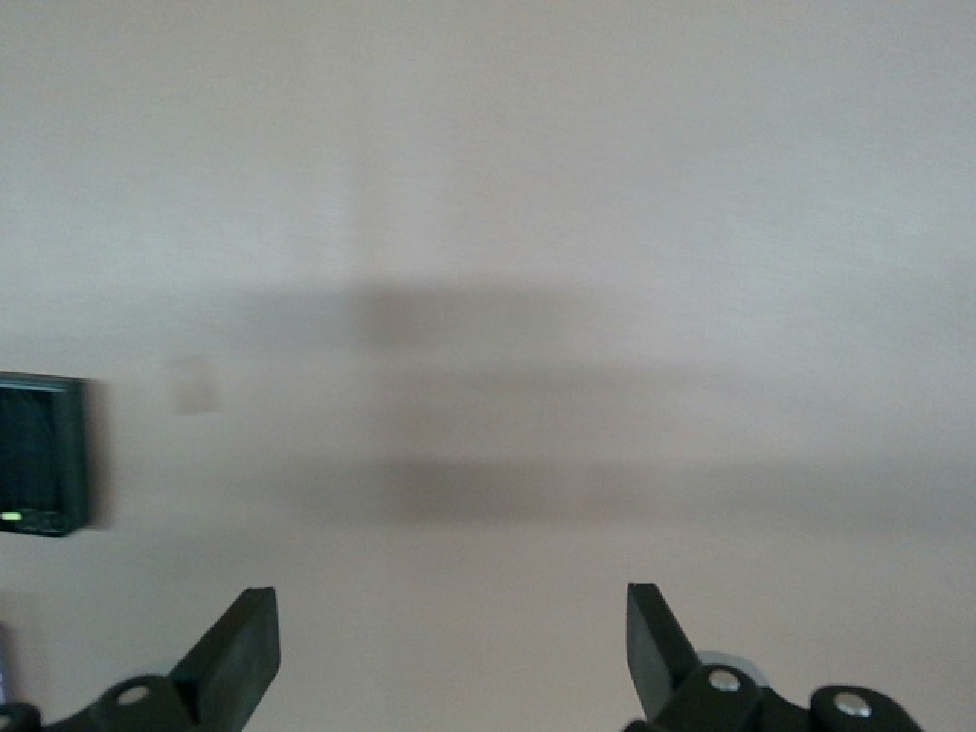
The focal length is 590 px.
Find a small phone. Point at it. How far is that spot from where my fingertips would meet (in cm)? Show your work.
Where the fingertips would meet: pixel (455, 596), depth ≈ 16.4 cm
Small phone: pixel (38, 456), depth ≈ 30.4 cm
Ahead = object depth - fingertip depth = 30.4 - 16.4 = 14.0 cm
Right of the fingertips ≈ -22.6 cm
Down from the fingertips ≈ -1.9 cm
Total distance = √(ahead² + right² + down²) = √(14.0² + (-22.6)² + (-1.9)²) = 26.7 cm
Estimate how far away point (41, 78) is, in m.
0.282
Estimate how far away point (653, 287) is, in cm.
26.5
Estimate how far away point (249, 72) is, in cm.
27.1
